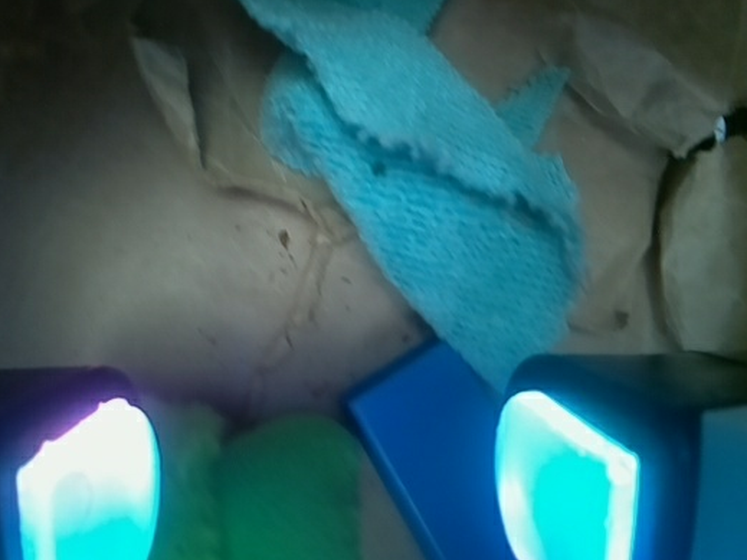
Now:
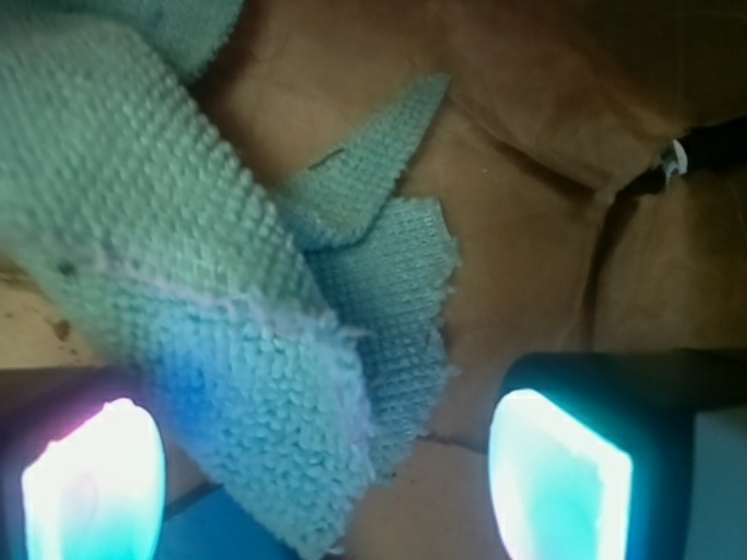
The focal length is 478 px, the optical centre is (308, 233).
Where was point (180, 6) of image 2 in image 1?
[395, 0]
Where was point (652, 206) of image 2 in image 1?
[705, 160]
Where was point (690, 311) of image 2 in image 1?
[728, 228]
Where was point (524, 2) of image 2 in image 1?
[634, 21]
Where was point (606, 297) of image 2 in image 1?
[670, 223]
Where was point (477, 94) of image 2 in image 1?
[591, 81]
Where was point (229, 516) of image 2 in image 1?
[447, 374]
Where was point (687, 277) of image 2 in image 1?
[726, 205]
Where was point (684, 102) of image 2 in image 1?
[730, 93]
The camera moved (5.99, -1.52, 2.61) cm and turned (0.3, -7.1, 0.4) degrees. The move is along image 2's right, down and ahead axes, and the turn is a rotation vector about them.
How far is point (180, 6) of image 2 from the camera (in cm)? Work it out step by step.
In image 1: (395, 0)
Lens distortion: small
Without the rotation = (395, 0) rotated by (-0.3, 7.1, -0.4) degrees = (456, -5)
Parallax in x = 456 − 180 = 276 px
Pixels from centre = 456 − 308 = 148 px
Depth = (focal length × move right − pixels from centre × move ahead) ÷ parallax = (478 × 5.99 − 148 × 2.61) ÷ 276 = (2863.22 − 386.28) ÷ 276 = 2476.94 ÷ 276 = 9.0 cm
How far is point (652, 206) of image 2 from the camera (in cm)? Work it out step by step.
In image 1: (705, 160)
Lens distortion: too large to triangulate
Estimated depth ≈ 7.9 cm
